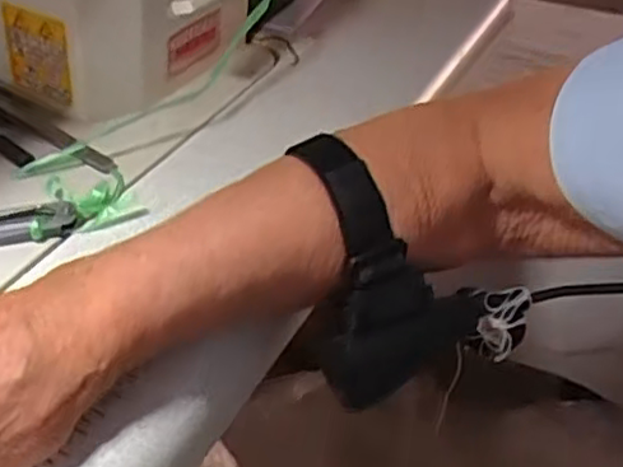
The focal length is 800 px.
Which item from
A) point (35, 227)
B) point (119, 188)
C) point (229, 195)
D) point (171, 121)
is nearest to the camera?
point (229, 195)

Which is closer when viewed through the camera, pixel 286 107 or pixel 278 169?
pixel 278 169

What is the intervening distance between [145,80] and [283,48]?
11.5 centimetres

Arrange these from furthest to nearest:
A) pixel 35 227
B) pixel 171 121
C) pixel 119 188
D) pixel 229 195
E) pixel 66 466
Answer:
pixel 171 121, pixel 119 188, pixel 35 227, pixel 229 195, pixel 66 466

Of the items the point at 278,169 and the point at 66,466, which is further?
the point at 278,169

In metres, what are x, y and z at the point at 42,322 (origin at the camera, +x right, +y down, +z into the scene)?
(-0.093, 0.031, 0.281)

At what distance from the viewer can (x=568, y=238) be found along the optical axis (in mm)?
360

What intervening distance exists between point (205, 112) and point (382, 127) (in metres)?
0.152

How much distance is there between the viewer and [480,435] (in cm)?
82.9

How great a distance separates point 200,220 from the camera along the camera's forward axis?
322 mm

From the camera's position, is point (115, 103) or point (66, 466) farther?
point (115, 103)

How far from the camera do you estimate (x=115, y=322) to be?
0.943 ft

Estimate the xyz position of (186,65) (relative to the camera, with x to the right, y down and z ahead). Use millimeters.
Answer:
(-75, -101, 477)

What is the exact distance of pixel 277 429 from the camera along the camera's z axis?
2.997 ft

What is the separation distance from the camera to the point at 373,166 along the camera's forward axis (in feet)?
1.119

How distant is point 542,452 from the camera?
2.676 feet

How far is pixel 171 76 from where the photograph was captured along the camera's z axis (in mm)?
468

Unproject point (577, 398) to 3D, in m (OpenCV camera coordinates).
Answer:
(0.294, 0.182, 0.895)

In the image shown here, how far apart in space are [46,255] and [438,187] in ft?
0.603

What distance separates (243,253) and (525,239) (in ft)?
0.456

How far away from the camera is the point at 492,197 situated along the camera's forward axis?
35.9 cm

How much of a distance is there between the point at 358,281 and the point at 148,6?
0.661 feet

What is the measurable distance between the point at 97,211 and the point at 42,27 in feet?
0.364
